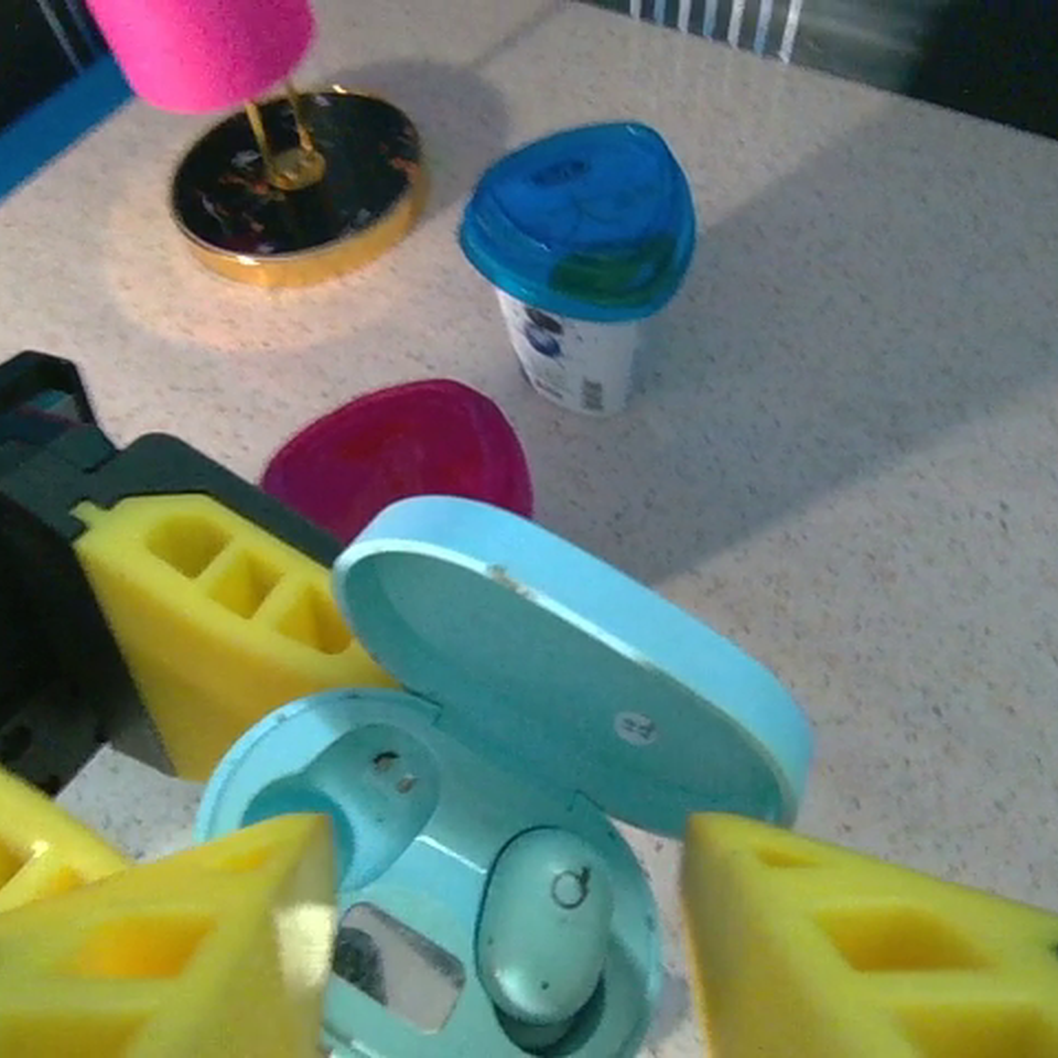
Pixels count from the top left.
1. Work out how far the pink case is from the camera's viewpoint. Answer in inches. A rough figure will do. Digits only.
12
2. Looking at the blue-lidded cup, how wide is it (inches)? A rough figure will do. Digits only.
4
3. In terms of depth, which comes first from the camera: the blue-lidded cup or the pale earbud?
pale earbud
